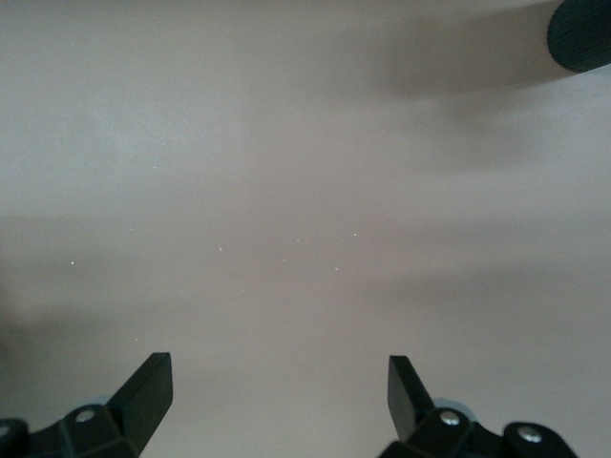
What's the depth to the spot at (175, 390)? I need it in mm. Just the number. 565
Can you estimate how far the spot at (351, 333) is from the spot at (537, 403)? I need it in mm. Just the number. 303
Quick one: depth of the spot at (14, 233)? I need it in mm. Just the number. 528
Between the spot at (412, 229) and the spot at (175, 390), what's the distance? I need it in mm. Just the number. 432
